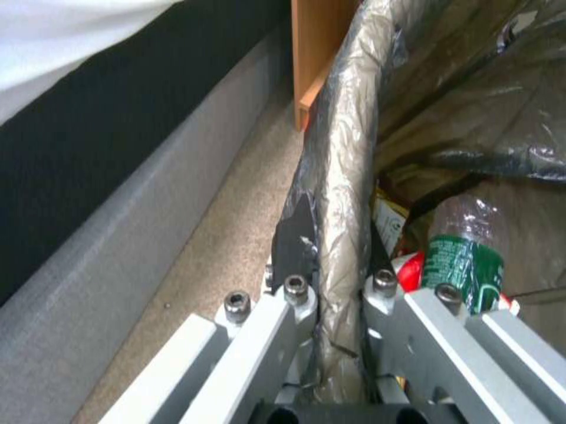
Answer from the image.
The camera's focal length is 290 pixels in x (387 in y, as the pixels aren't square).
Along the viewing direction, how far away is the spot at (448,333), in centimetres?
About 7.1 centimetres
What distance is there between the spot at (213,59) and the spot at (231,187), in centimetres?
About 22.8 centimetres
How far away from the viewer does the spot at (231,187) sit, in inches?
About 26.1 inches
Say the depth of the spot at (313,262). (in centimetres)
About 10.8 centimetres
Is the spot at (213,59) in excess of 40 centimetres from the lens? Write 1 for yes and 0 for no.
1
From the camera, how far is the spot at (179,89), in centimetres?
About 44.9 centimetres
